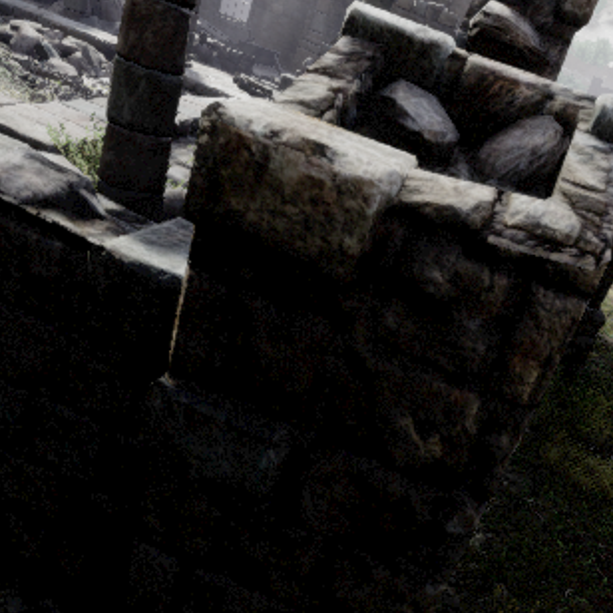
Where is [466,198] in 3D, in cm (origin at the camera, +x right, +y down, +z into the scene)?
(54, -35, 213)

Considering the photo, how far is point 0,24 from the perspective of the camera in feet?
52.3

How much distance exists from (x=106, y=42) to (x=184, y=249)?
1644cm

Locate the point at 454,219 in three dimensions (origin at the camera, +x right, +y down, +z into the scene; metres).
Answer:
(0.48, -0.27, 2.05)

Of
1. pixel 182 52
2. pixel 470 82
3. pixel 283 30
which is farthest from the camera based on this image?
pixel 283 30

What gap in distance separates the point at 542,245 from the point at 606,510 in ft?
18.3

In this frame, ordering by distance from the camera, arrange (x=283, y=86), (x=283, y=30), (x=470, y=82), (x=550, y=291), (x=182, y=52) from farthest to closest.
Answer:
(x=283, y=30), (x=283, y=86), (x=182, y=52), (x=470, y=82), (x=550, y=291)

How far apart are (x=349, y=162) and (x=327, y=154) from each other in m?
0.07

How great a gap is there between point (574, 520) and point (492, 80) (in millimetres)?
4672

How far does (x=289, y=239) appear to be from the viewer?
2185 mm

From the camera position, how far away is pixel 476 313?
2.09 metres

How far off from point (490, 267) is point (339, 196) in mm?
537

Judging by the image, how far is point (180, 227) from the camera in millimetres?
3312

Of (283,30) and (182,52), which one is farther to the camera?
(283,30)

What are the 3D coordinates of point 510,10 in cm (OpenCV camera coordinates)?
(127, -177, 403)

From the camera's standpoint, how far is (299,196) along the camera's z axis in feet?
6.99

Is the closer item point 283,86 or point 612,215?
point 612,215

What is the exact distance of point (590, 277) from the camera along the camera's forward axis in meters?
1.95

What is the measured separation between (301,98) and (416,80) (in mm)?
693

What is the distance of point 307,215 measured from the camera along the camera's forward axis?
7.03 feet

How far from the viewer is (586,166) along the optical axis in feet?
7.77

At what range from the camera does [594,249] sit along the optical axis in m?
1.95
